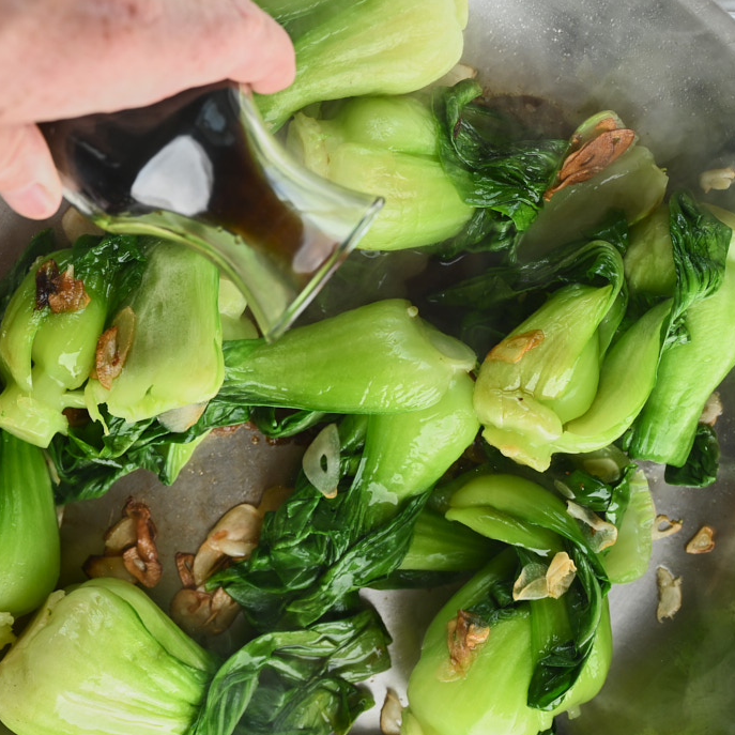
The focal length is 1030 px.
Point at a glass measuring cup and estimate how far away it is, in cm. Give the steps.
Pixel: (213, 194)
Edge pixels: (41, 125), (343, 256)
Apparent size = √((343 − 41)² + (256 − 125)²) = 329 px
Actual size ≈ 6.9 cm
Depth = focal length × actual size / apparent size = 1030 × 6.9 / 329 = 21.6 cm
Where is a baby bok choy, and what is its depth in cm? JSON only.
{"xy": [200, 693], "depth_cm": 30.3}
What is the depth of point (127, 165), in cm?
20.7
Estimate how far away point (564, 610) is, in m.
0.301
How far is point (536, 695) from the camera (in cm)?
29.5
